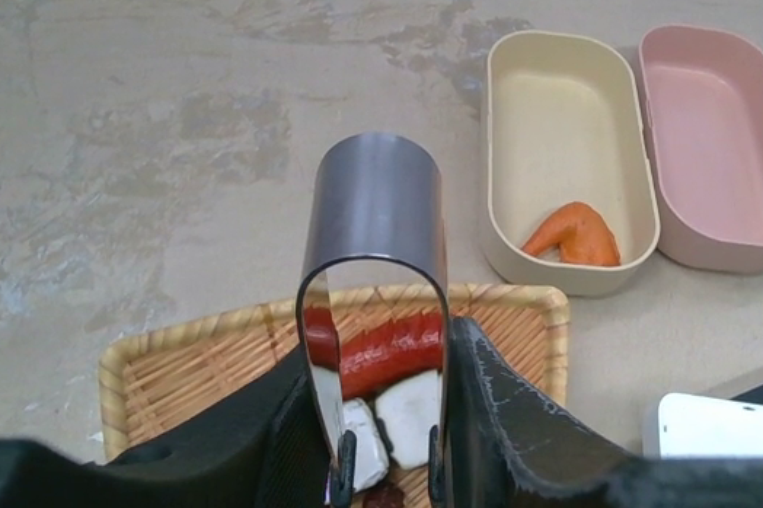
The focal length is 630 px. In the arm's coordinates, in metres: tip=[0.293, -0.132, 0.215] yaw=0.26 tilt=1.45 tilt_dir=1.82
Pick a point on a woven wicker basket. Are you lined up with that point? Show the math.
Woven wicker basket: at (172, 368)
Going straight down, the gripper lands at: (383, 489)
Gap right in the image ≈ -0.105 m
Gap up in the image ≈ 0.053 m
Image right, in the arm's axes = (cos(yaw), sin(yaw)) = (cos(0.26), sin(0.26)) = (0.966, 0.257)
Image up, in the arm's axes = (-sin(yaw), cos(yaw)) = (-0.257, 0.966)
Move = gap right × image right + gap up × image up = -0.105 × (0.966, 0.257) + 0.053 × (-0.257, 0.966) = (-0.115, 0.024) m
Goal = tip + move = (0.293, -0.132) + (-0.115, 0.024) = (0.178, -0.108) m
Length of the move = √((-0.115)² + 0.024²) = 0.117 m
Lined up (within 0.02 m)? 0.117 ≥ 0.02, so no
